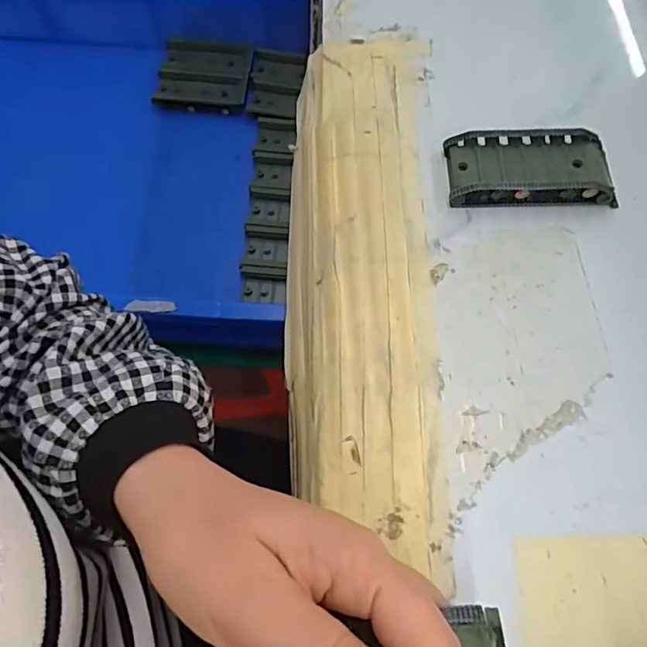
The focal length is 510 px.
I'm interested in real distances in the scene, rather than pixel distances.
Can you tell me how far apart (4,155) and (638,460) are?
28.23 inches

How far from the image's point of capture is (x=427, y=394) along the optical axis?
257 millimetres

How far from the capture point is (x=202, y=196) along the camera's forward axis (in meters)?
0.542

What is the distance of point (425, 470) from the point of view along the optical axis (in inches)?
9.57

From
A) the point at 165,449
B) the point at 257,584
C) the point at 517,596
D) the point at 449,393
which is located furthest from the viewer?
the point at 449,393

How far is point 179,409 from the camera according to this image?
9.19 inches

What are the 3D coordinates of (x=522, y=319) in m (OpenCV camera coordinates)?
(0.107, -0.002, 0.274)

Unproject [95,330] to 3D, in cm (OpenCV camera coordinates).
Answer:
(-11.3, 0.4, 25.3)

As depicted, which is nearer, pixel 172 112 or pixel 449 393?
pixel 449 393

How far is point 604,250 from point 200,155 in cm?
40.2

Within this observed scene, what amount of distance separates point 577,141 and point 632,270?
0.083 m

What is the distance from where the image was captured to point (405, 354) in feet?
0.853

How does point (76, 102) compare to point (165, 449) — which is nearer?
point (165, 449)

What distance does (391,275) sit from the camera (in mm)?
275

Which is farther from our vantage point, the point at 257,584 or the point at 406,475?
the point at 406,475

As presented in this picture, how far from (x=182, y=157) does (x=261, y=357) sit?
0.776 feet

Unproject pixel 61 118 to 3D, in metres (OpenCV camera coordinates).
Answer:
(-0.319, -0.250, 0.623)

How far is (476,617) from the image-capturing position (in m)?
0.182

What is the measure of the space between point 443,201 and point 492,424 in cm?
13.4

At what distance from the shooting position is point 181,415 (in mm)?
236

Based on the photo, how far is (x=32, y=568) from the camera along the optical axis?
0.174 meters

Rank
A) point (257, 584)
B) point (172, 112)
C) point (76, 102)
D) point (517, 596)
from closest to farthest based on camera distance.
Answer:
point (257, 584), point (517, 596), point (172, 112), point (76, 102)

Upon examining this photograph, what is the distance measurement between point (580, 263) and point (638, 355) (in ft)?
0.192
